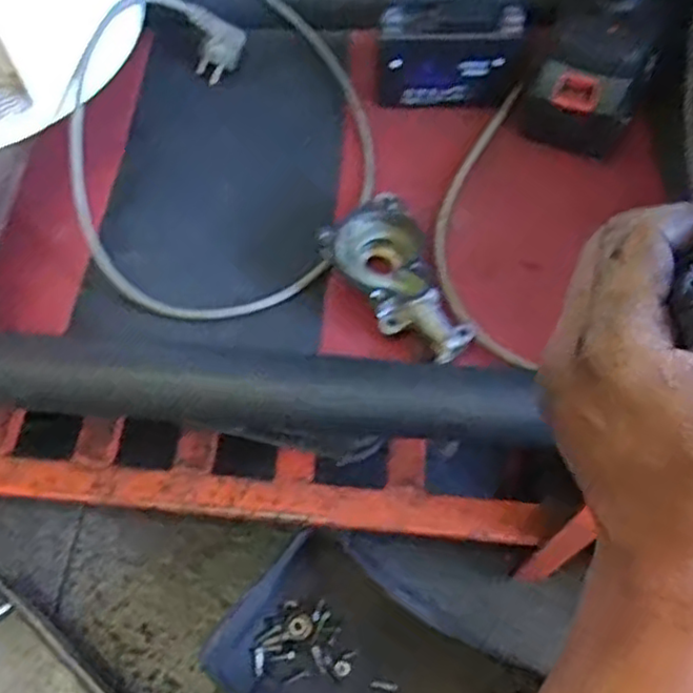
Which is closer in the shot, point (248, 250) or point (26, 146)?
point (26, 146)

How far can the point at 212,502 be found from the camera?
62.7 centimetres

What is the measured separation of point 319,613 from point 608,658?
1.670 feet

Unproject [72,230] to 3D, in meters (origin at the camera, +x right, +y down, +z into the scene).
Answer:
(-0.204, -0.086, 0.522)

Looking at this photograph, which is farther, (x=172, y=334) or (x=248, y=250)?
(x=248, y=250)

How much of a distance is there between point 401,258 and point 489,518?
0.254m

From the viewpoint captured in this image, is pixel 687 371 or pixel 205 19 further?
pixel 205 19

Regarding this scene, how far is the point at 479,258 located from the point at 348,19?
0.933 ft

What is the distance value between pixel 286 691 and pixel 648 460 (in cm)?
56.1

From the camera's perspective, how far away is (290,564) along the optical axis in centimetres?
71.8

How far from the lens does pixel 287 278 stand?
1.889ft

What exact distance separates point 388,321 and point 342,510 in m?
0.224

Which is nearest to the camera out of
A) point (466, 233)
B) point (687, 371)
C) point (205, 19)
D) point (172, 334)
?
point (687, 371)

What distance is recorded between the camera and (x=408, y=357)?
469mm

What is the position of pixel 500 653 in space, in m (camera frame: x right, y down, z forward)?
(0.147, 0.294, 0.679)

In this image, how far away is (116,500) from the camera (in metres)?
0.631

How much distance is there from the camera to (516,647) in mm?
679

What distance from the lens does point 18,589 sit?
0.724 metres

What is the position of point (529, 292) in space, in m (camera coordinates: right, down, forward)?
(0.135, -0.039, 0.534)

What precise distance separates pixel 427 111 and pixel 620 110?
0.149 meters

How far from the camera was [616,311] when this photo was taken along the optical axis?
22.3cm

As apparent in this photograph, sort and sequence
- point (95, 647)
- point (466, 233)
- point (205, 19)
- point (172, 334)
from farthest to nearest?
point (95, 647) > point (205, 19) > point (466, 233) > point (172, 334)

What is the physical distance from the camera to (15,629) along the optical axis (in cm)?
71.4
